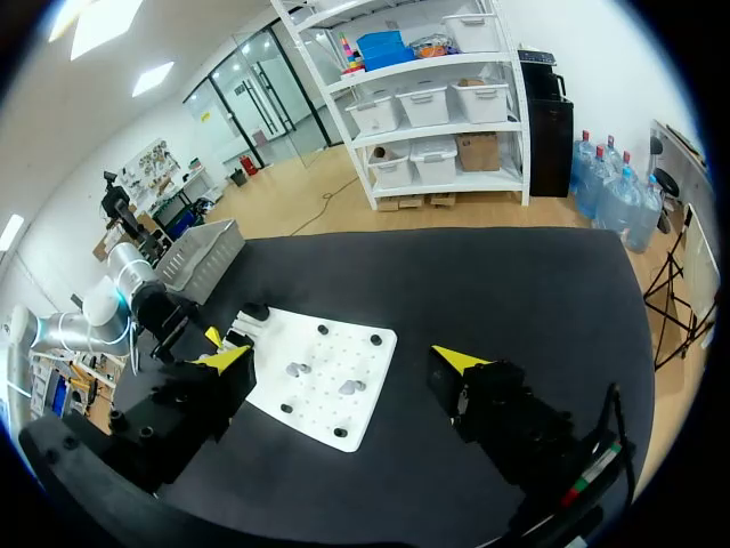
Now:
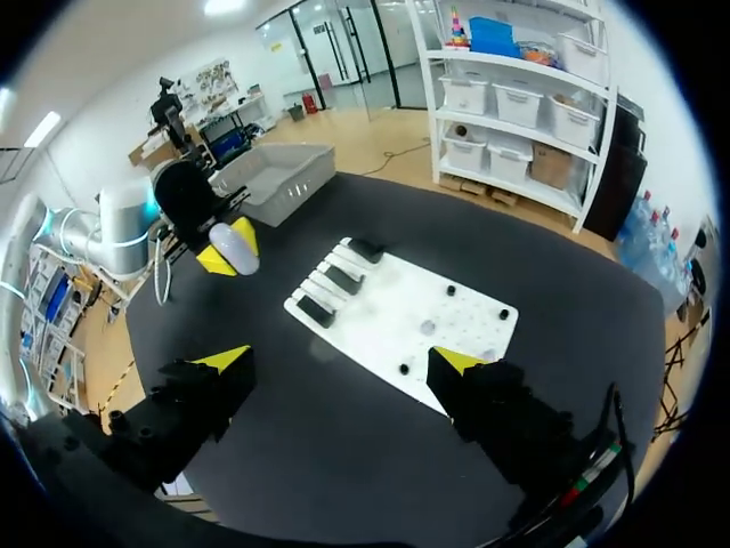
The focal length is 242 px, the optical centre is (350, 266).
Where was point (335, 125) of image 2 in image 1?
[275, 180]
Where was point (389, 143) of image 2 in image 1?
[327, 184]
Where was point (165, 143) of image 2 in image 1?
[123, 235]
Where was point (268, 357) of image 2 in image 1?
hidden
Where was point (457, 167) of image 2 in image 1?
[390, 187]
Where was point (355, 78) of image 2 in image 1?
[282, 129]
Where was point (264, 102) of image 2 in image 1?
[206, 174]
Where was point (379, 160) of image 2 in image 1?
[319, 205]
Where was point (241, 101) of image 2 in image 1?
[185, 178]
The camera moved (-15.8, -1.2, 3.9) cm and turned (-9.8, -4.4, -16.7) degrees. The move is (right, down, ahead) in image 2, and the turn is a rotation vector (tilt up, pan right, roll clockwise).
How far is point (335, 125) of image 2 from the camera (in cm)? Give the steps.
Match in image 1: (275, 180)
Lens distortion: too large to triangulate
Depth ≈ 299.3 cm
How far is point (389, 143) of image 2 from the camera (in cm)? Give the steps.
Match in image 1: (327, 184)
Lens distortion: too large to triangulate
Depth ≈ 226.3 cm
